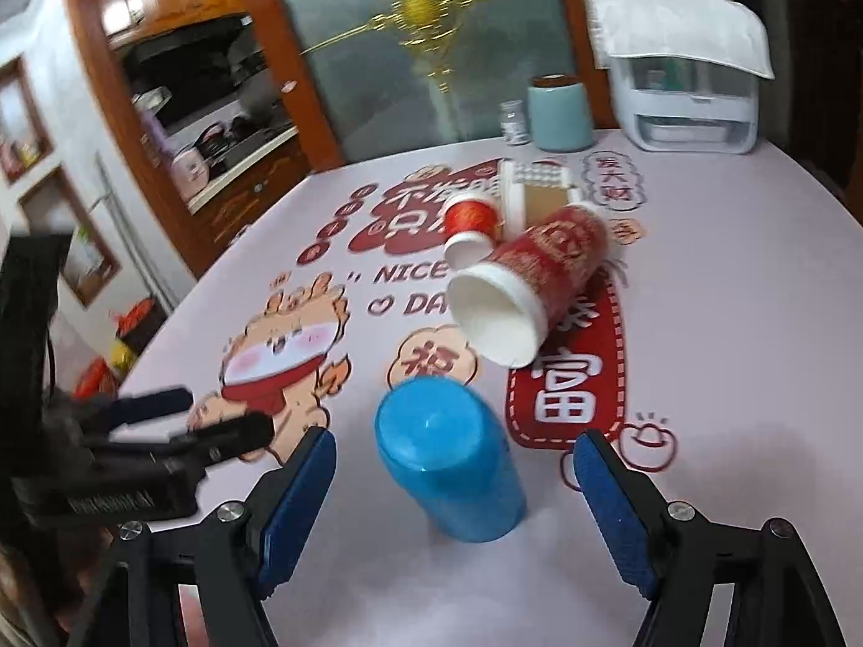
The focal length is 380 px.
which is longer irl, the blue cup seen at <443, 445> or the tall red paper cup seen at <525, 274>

The tall red paper cup.

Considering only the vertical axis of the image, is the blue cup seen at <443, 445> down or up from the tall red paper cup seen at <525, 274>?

Down.

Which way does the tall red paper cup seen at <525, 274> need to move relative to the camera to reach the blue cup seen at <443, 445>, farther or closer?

Closer.

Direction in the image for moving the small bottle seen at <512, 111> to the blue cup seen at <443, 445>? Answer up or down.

Down.

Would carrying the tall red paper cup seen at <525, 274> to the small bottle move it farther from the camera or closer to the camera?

Farther.

